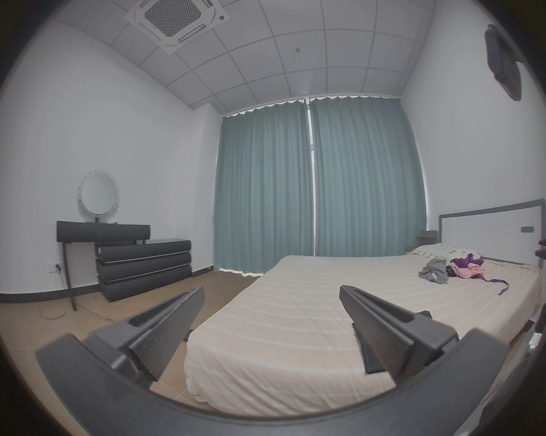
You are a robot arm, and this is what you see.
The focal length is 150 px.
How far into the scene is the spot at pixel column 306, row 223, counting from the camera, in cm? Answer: About 197.0 cm
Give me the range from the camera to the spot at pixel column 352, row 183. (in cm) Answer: About 181.0 cm
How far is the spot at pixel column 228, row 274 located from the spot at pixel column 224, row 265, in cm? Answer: About 21.5 cm
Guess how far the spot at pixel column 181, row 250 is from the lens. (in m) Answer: About 1.797 m
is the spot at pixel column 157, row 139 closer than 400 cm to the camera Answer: Yes
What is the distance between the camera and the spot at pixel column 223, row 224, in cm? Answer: About 234.8 cm
